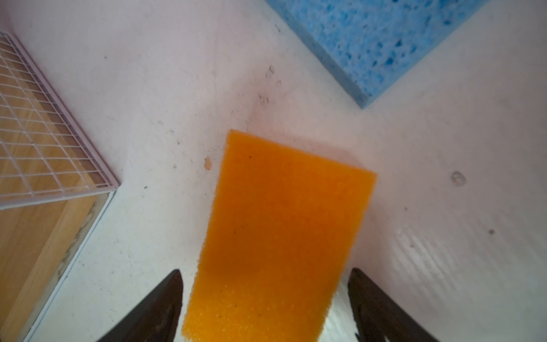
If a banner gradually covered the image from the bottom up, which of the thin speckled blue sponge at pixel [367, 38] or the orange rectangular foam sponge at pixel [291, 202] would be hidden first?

The orange rectangular foam sponge.

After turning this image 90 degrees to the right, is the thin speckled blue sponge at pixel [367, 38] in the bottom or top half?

Bottom.

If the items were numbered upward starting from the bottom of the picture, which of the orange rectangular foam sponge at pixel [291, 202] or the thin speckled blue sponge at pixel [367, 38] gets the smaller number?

The orange rectangular foam sponge.

